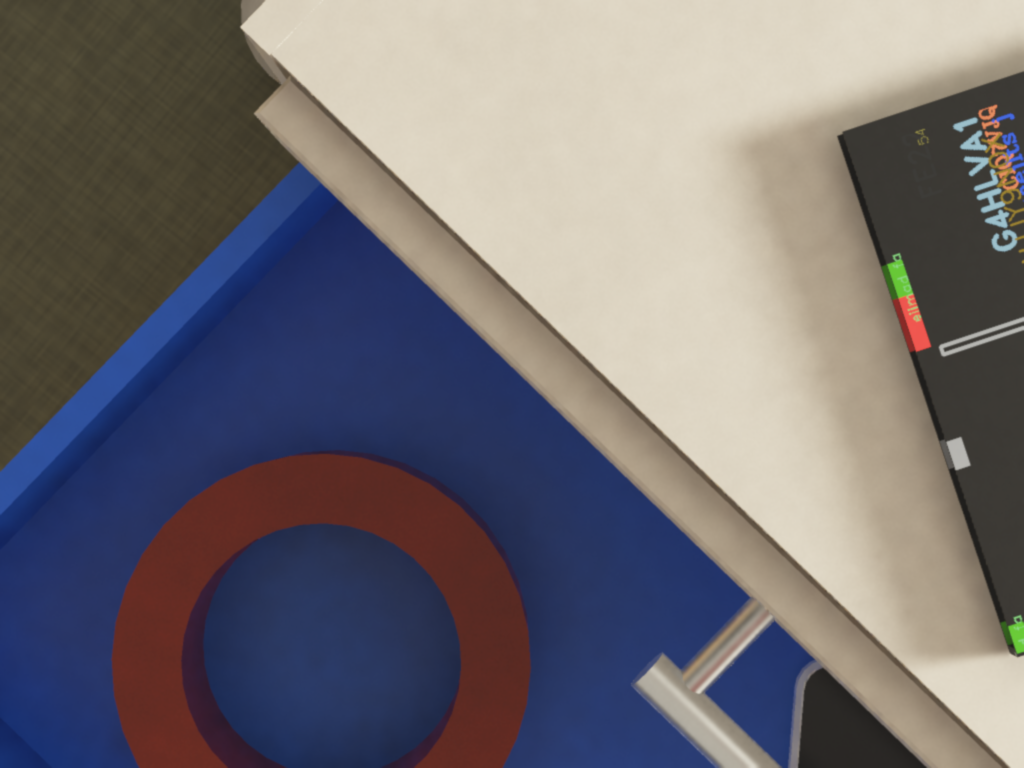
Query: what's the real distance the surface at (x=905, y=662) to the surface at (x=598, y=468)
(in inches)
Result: Roughly 7.4 inches
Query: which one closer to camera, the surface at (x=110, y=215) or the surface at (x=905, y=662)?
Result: The surface at (x=905, y=662)
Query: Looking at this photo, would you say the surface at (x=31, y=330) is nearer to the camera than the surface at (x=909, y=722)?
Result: No
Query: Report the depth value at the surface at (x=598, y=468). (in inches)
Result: Roughly 28.2 inches
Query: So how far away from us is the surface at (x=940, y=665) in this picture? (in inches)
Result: Roughly 21.4 inches
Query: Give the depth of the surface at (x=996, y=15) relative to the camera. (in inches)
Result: Roughly 21.4 inches
